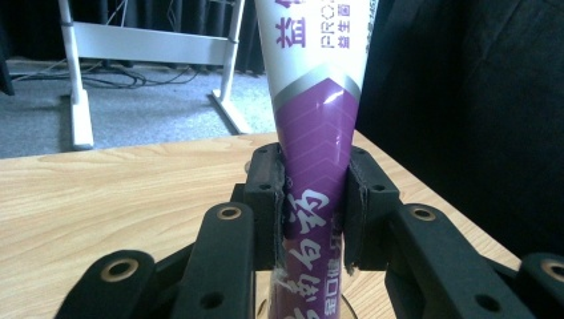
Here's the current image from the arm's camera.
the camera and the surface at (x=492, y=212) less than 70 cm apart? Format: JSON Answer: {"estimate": false}
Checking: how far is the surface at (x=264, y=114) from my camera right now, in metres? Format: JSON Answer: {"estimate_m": 1.796}
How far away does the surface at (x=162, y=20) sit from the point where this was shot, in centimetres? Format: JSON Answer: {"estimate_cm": 169.4}
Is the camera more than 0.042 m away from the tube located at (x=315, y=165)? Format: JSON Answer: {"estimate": true}
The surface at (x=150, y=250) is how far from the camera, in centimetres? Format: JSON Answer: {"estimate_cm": 25.4}
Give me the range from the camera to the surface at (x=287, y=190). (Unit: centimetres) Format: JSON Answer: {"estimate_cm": 9.1}
